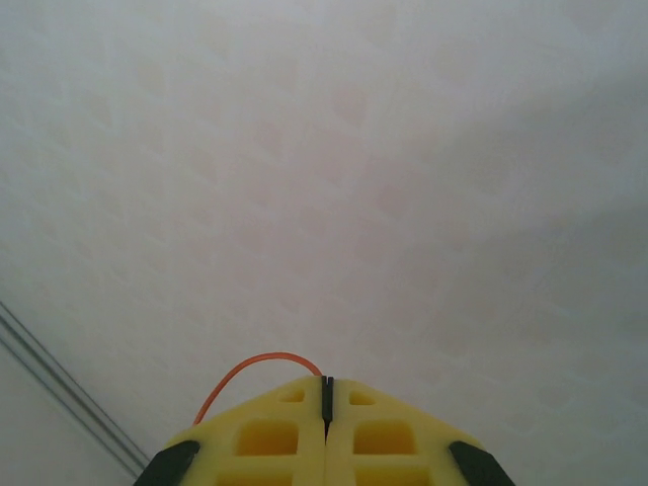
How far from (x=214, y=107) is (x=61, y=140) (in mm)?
170

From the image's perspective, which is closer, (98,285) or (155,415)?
(98,285)

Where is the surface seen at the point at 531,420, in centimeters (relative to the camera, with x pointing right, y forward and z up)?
(18.7, 35.8, -15.8)

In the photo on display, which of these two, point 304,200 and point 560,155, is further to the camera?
point 304,200

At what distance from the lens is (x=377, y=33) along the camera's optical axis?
22.3 cm

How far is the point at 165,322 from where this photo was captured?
1.533 ft

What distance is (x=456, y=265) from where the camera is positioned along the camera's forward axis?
292 millimetres

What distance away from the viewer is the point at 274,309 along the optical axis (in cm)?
38.6

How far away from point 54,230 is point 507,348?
472 millimetres

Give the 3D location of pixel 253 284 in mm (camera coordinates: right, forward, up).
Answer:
(-66, 375, -36)

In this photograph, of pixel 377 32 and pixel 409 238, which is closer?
pixel 377 32

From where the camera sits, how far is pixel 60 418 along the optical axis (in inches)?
27.67

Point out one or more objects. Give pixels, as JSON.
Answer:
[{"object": "orange cable", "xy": [250, 361]}]

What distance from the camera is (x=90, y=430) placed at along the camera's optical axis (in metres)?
0.734

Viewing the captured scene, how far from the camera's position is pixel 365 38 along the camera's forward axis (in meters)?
0.226

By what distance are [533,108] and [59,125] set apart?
36.6 centimetres

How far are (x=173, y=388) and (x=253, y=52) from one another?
480 mm

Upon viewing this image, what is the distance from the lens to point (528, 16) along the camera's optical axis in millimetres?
198
